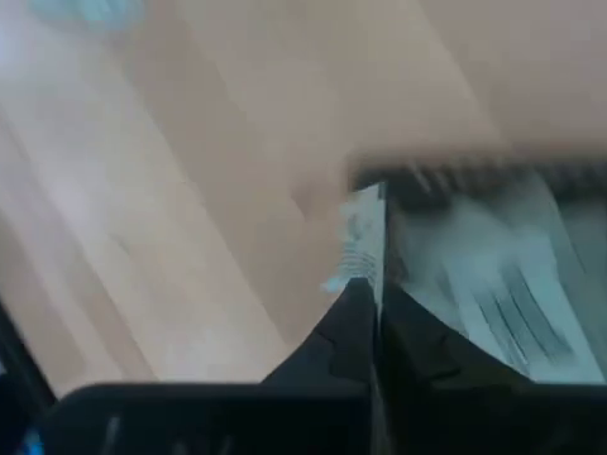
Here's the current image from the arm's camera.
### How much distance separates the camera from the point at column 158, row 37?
The distance between the lens and the point at column 158, row 37 is 21.9 cm.

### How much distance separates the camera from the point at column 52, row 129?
The distance between the lens and the point at column 52, row 129 is 25.7 cm.

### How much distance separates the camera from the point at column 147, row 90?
The distance between the lens and the point at column 147, row 90 is 22.7 cm.

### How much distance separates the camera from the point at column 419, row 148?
The distance between the lens and the point at column 419, row 148 is 17.9 cm.

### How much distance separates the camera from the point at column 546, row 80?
The distance between the lens and the point at column 546, row 80 is 15.7 cm.

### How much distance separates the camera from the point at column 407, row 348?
The distance between the lens and the point at column 407, row 348 is 6.7 cm.

